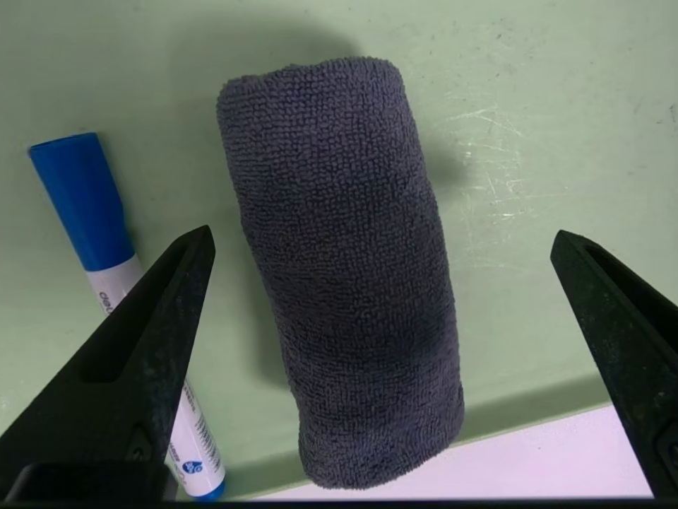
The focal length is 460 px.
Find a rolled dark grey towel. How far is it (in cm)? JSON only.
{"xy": [347, 283], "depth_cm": 11.2}
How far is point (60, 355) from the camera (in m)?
0.16
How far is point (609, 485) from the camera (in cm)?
23.4
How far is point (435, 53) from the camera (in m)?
0.14
